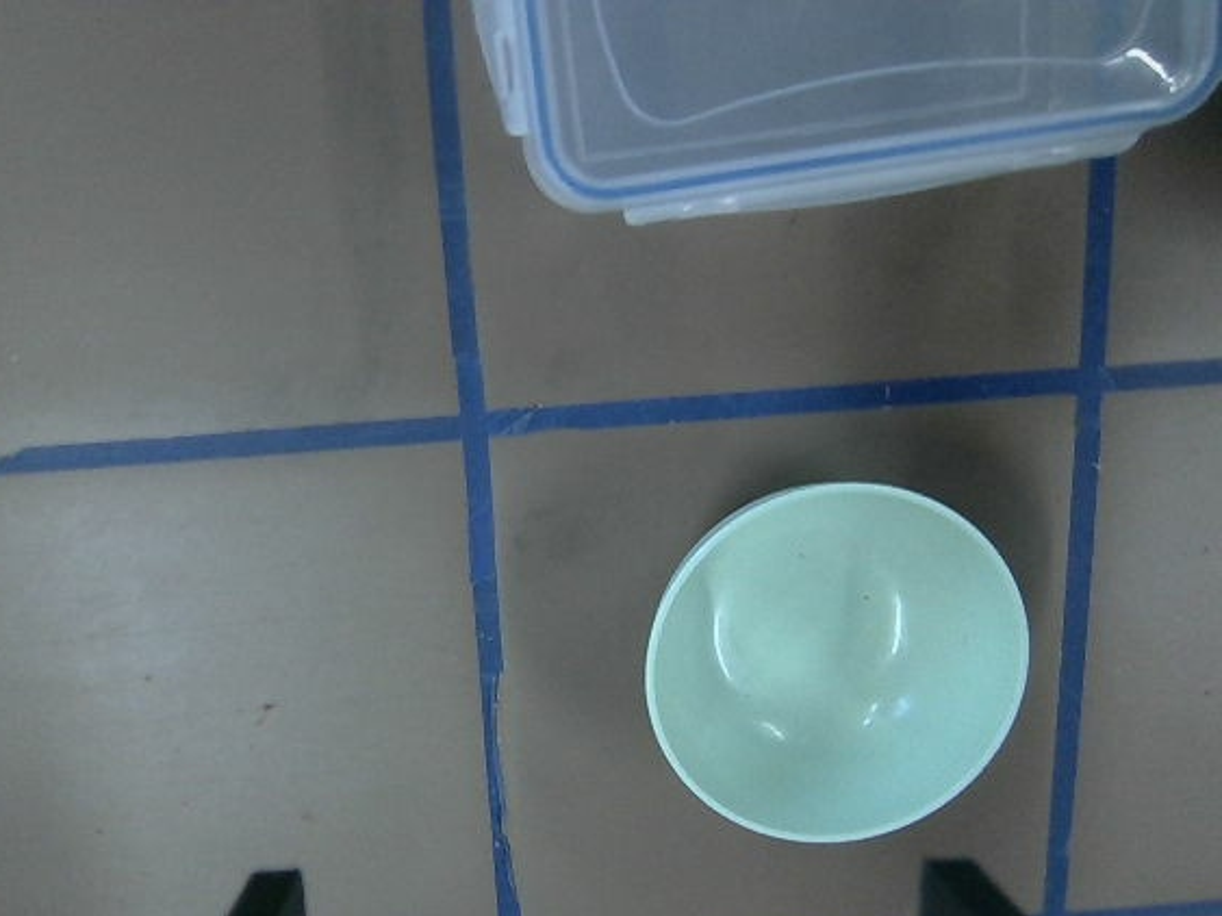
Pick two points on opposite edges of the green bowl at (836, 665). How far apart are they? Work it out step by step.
Physical span ≈ 13.1 cm
Edges: (837, 485), (837, 841)
Span in the image = 841 - 485 = 356 px
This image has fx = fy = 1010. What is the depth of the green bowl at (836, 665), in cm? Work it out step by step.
Depth = focal length * physical span / span in the image = 1010 * 13.1 / 356 = 37.2 cm
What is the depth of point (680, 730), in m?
0.372
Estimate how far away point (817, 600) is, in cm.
39.9
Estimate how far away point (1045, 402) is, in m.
0.385
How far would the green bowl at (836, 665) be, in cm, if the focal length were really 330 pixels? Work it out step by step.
Depth = focal length * physical span / span in the image = 330 * 13.1 / 356 = 12.1 cm
